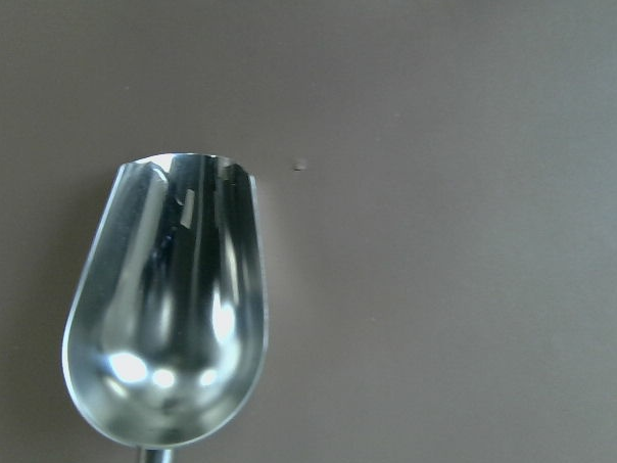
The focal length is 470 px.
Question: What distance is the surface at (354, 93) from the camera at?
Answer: About 25.6 cm

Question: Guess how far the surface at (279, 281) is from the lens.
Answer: About 26.1 cm

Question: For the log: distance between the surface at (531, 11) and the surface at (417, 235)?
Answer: About 13.6 cm

